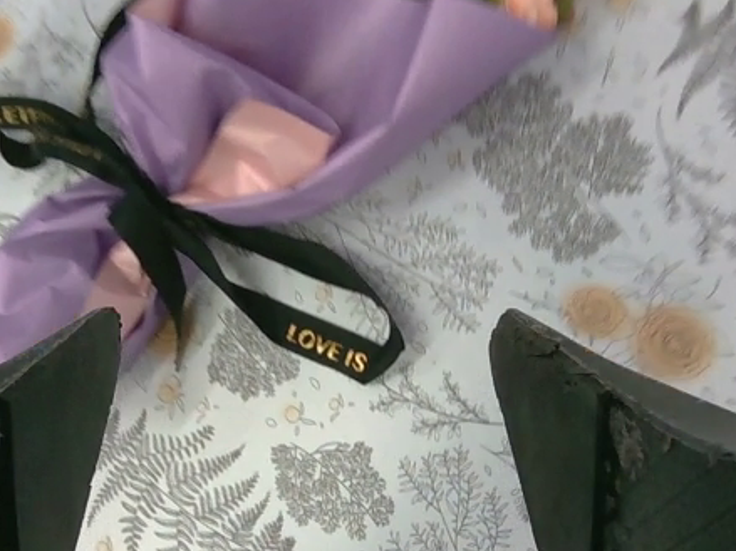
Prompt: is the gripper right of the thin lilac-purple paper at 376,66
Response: No.

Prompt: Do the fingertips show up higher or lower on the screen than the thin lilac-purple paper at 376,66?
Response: Lower.

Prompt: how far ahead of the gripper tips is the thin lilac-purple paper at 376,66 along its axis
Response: Approximately 21.0 centimetres.

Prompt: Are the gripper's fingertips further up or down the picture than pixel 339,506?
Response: Up.

